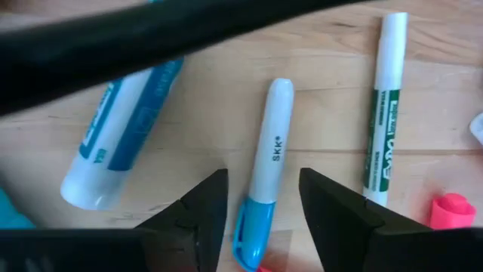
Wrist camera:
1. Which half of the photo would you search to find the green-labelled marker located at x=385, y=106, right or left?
Right
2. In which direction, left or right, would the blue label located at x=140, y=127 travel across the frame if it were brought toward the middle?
Right
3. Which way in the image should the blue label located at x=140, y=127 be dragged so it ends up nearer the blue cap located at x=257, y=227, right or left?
Right
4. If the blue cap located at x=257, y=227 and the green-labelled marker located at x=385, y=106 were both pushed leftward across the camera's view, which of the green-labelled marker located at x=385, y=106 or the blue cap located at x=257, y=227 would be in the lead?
The blue cap
